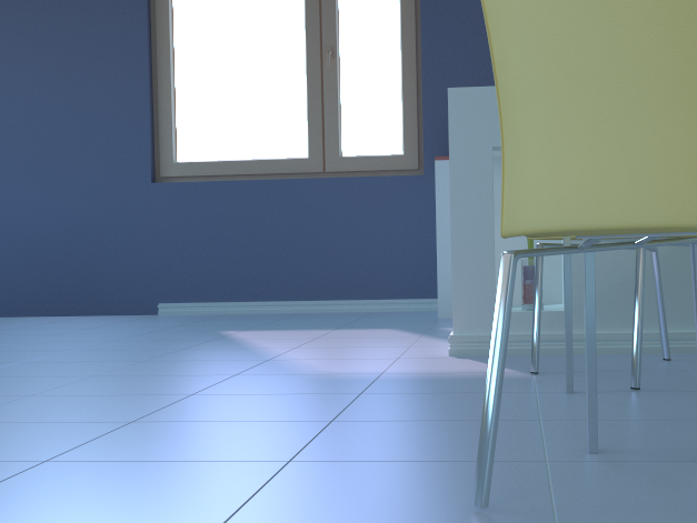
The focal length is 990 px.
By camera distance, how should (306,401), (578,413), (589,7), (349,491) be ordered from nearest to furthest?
(589,7), (349,491), (578,413), (306,401)

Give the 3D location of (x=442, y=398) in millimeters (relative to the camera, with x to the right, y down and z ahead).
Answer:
(202, 293, 2097)

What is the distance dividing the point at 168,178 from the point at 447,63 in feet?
5.35

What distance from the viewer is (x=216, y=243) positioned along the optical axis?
5336 mm

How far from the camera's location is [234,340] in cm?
368

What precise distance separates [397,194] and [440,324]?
1188 mm

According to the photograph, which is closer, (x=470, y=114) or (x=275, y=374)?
(x=275, y=374)

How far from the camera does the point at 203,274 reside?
5.35 meters

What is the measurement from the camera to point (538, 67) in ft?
3.64

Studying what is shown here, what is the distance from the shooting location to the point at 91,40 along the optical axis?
544cm

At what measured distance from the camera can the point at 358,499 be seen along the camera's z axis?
4.13 ft

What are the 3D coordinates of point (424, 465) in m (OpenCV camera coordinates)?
(0.11, 0.30, 1.44)

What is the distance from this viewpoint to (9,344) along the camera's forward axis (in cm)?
375

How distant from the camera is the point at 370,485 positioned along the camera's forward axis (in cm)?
133

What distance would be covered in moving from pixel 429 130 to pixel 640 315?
3.13m

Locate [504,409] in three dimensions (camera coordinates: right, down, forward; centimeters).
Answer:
(31, 29, 193)

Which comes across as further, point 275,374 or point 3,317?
point 3,317

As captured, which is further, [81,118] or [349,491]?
[81,118]

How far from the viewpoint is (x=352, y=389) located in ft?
7.47

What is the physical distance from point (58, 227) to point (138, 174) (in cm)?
53

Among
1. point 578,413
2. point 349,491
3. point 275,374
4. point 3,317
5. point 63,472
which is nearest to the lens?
point 349,491

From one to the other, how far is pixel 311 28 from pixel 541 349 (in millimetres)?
2931

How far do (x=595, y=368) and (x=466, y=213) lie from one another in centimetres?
148
